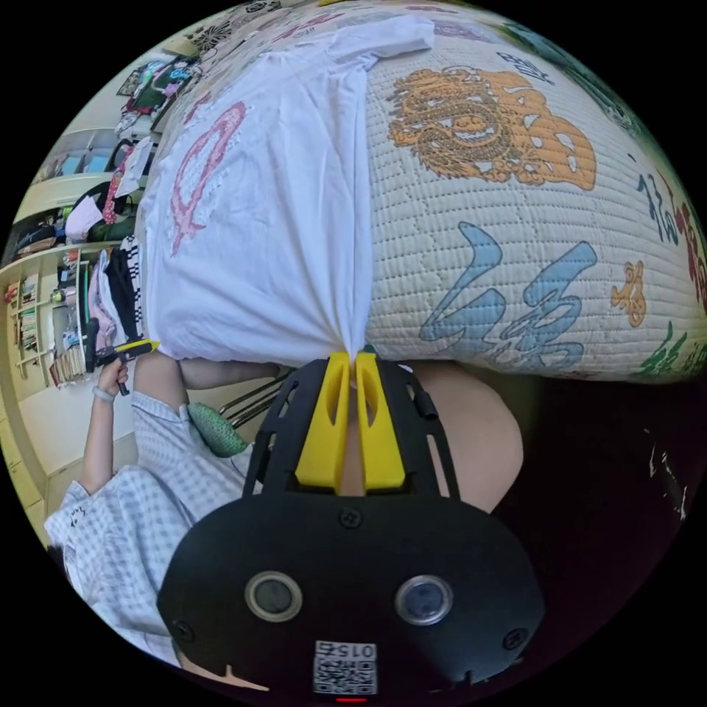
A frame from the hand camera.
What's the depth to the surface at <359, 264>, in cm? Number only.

15.3

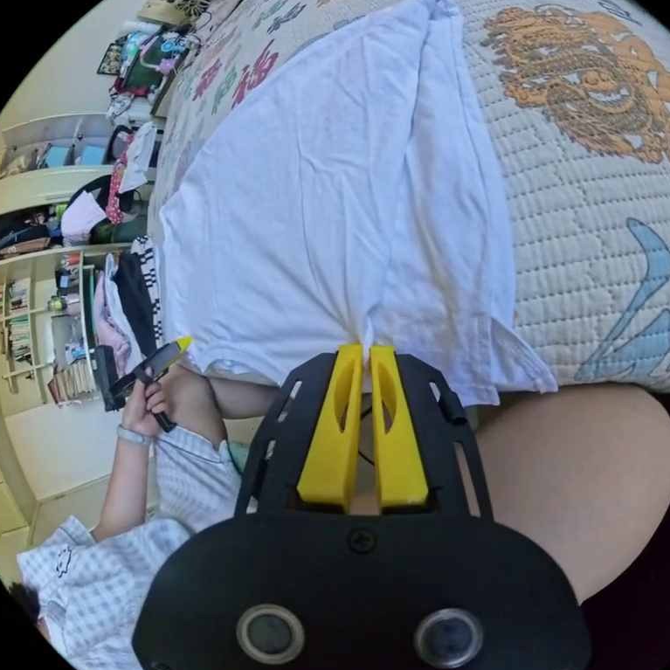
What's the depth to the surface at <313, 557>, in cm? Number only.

3.9

